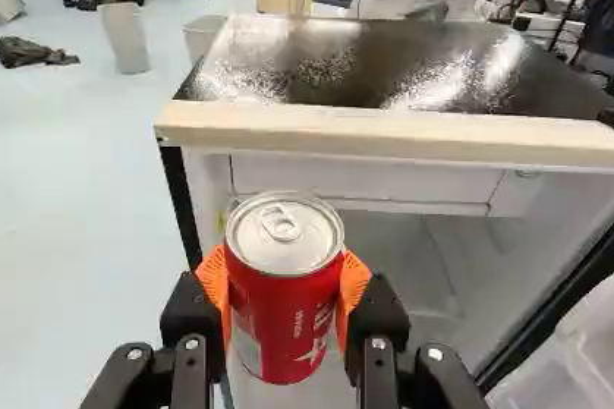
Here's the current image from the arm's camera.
The width across the silver lid works out to 6 centimetres.
